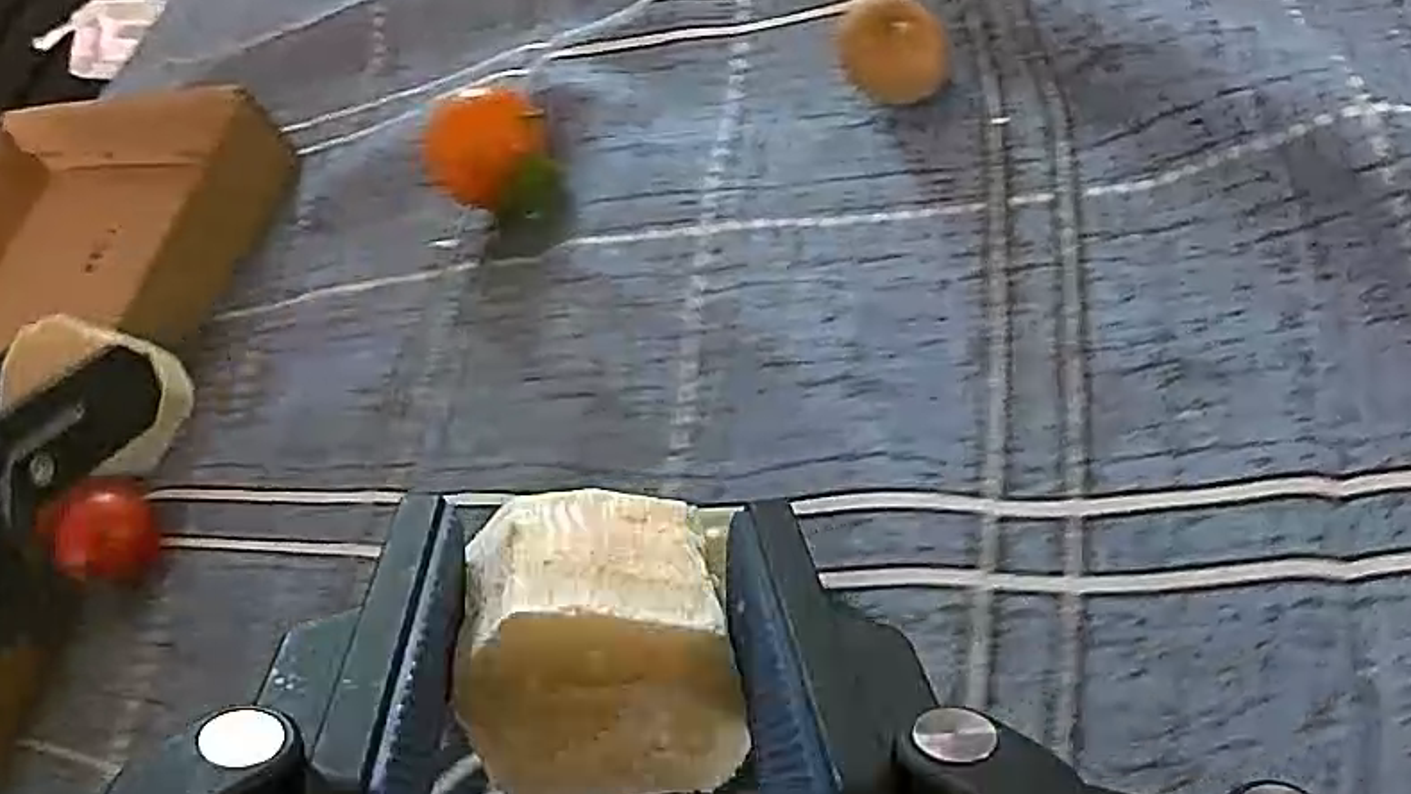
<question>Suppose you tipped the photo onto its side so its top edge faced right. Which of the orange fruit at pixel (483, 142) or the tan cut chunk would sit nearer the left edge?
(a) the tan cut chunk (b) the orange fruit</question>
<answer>(a) the tan cut chunk</answer>
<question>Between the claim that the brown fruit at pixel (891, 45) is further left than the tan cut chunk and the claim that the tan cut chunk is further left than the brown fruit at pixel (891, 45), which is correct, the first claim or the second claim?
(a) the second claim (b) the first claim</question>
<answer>(a) the second claim</answer>
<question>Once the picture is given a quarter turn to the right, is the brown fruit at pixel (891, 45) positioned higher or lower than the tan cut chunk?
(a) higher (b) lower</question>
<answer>(b) lower</answer>
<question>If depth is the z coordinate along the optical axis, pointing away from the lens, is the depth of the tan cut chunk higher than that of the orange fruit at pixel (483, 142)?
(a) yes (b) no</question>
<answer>(b) no</answer>
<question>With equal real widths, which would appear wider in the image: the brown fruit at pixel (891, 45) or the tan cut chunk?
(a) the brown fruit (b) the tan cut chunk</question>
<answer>(b) the tan cut chunk</answer>
